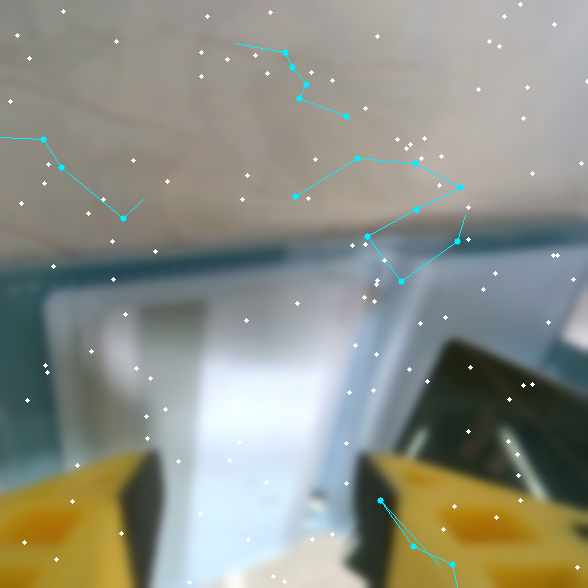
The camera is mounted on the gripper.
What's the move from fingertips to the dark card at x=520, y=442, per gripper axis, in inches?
right by 2.1, up by 0.1 and forward by 0.3
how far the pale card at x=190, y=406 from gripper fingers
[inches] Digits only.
0.8
